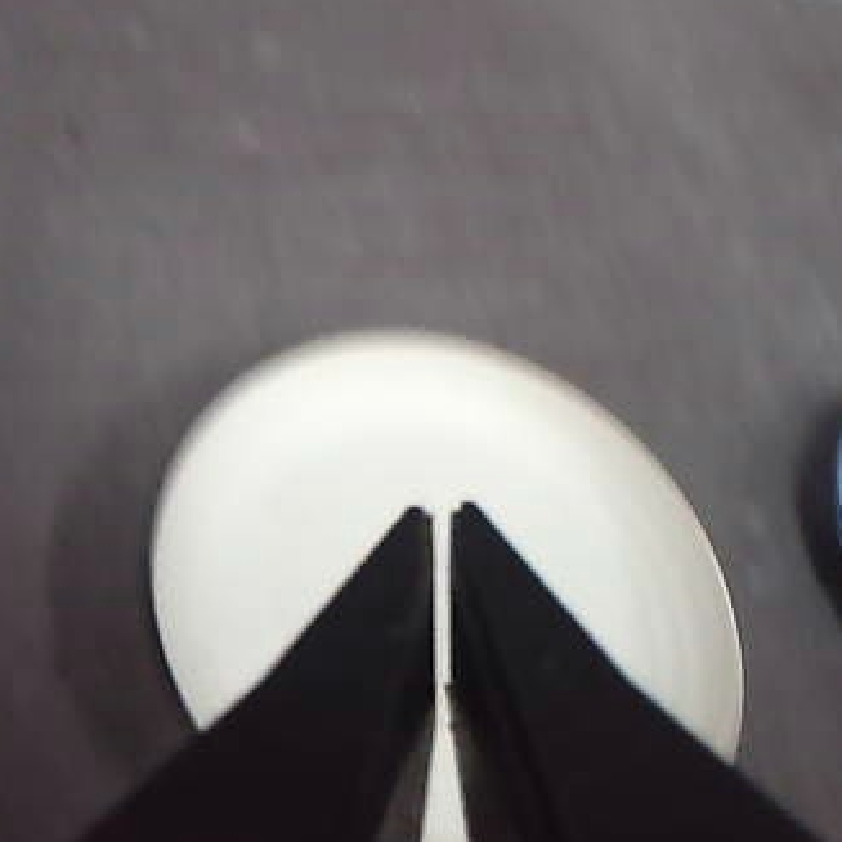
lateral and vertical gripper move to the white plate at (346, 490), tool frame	left: 37 millimetres, down: 156 millimetres
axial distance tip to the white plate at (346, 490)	262 millimetres
